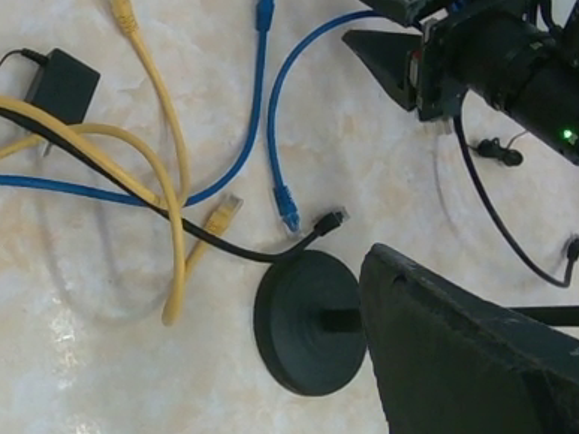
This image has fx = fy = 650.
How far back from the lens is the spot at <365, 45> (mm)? about 538 mm
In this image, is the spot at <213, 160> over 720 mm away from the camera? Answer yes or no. no
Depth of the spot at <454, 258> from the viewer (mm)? about 663 mm
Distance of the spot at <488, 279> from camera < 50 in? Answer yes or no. yes
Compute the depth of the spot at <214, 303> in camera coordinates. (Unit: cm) about 46.1 cm
